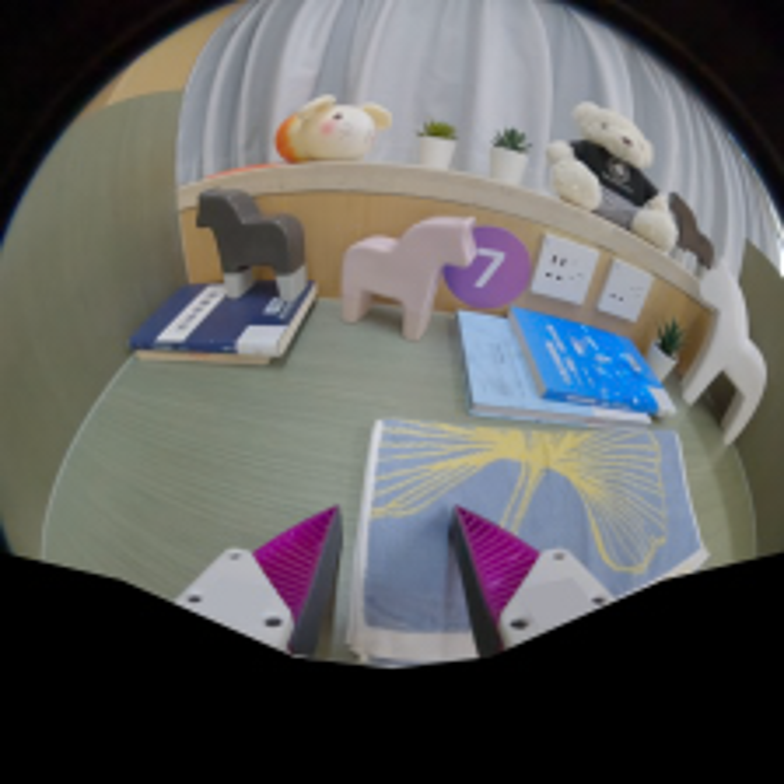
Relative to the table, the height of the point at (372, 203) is 5.6 in.
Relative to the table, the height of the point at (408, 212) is 5.3 in.
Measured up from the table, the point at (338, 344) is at 0.0 in.
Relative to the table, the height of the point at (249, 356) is 0.6 in.
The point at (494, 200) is 6.7 in above the table.
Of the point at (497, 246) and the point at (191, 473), the point at (191, 473) is lower.
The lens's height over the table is 8.0 in.
